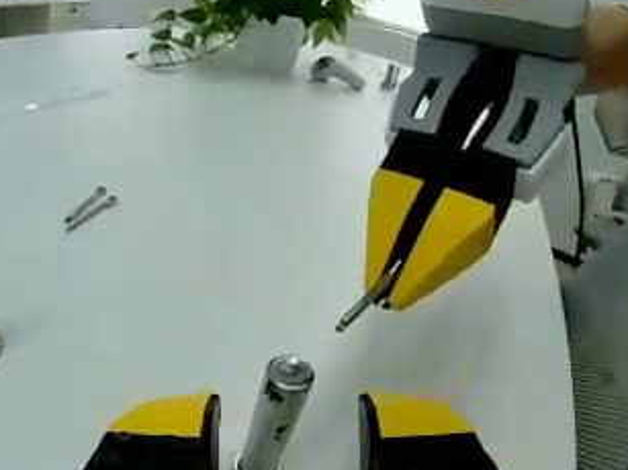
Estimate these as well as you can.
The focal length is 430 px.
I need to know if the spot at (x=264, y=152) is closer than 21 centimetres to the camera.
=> nope
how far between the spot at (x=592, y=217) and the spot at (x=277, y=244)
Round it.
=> It comes to 1.73 metres.
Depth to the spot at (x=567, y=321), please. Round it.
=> 0.31 metres from the camera.
